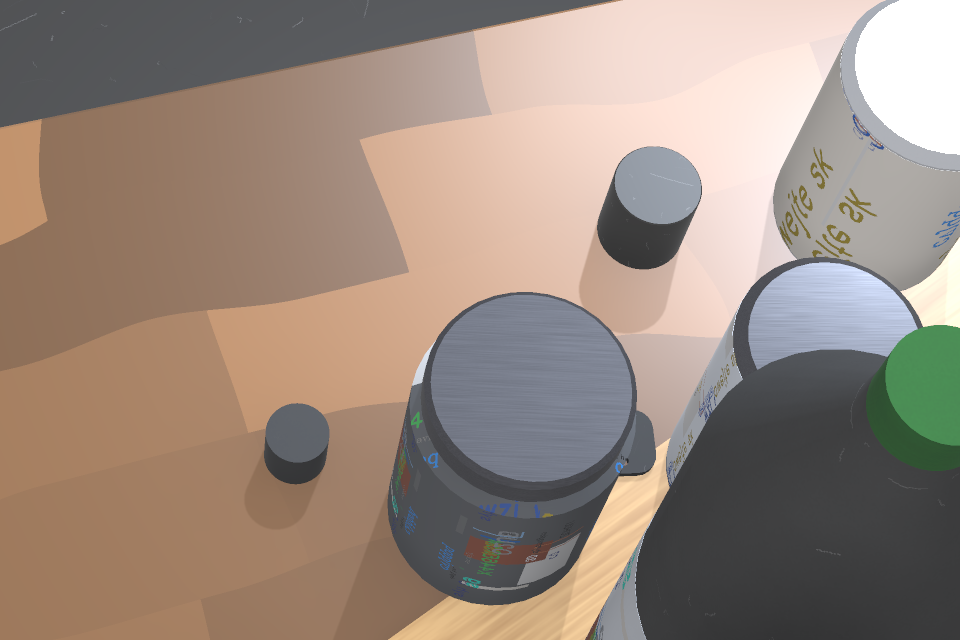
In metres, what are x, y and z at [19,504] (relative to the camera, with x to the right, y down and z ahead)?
(-0.166, 0.067, 0.782)

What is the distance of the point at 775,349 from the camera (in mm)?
704

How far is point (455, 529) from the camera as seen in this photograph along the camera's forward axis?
0.720m

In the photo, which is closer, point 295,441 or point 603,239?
point 295,441

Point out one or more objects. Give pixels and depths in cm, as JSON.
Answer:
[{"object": "can", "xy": [881, 148], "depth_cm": 76.4}, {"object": "cap", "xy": [296, 443], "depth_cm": 78.0}]

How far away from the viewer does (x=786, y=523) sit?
53.1 centimetres

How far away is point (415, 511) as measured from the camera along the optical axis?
738 millimetres

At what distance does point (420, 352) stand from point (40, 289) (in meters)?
0.146

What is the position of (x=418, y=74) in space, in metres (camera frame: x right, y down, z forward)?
(-0.025, -0.100, 0.878)

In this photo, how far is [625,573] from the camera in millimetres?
657

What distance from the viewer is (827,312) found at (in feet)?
2.337

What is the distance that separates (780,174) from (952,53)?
10.4cm

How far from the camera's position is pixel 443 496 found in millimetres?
704

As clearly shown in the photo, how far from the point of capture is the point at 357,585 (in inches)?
30.87

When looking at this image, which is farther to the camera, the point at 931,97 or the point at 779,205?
the point at 779,205

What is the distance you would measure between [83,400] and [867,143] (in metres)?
0.301

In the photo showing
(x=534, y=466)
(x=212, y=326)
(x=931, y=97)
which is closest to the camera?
(x=534, y=466)

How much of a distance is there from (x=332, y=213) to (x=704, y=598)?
0.326 meters
